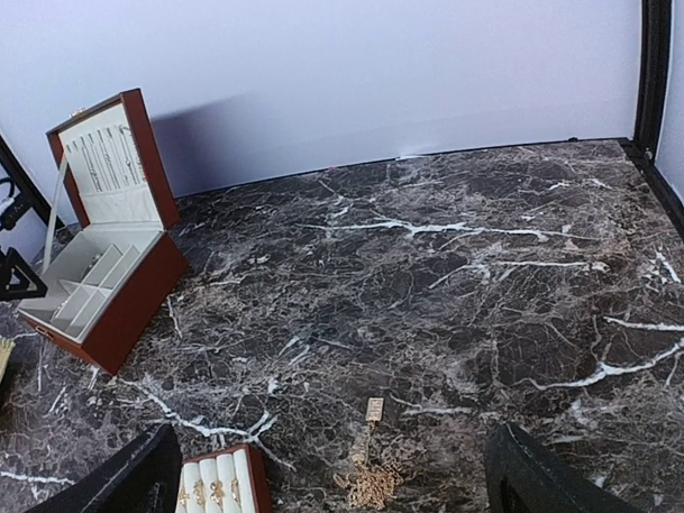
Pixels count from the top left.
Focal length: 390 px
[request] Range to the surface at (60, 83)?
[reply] Approximately 505 mm
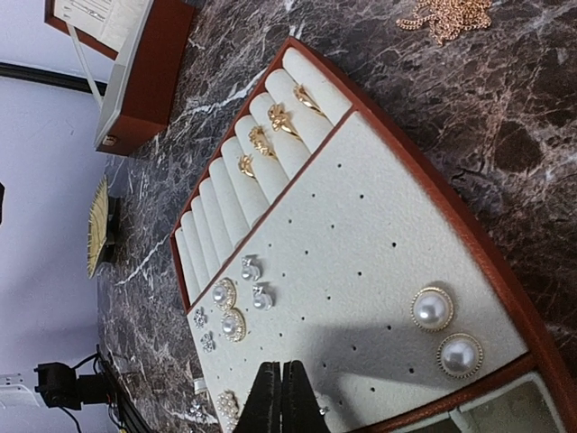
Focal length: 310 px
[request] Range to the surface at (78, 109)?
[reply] Approximately 723 mm
